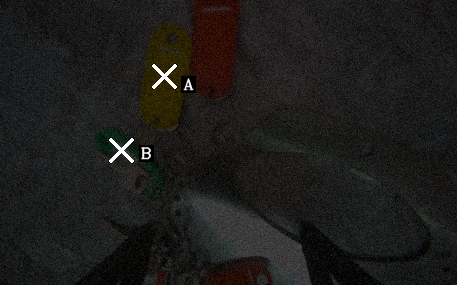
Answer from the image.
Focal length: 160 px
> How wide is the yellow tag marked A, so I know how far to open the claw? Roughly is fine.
2 cm or so.
